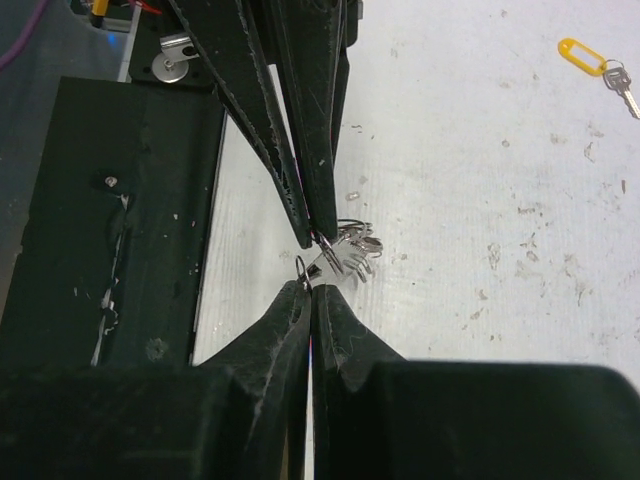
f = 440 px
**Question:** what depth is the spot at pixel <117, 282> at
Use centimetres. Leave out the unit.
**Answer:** 32

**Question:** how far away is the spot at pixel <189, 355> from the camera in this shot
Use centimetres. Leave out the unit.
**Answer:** 31

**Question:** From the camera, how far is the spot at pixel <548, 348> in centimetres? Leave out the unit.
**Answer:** 34

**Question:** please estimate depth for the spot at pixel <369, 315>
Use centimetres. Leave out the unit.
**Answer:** 33

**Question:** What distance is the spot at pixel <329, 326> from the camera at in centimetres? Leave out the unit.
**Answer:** 10

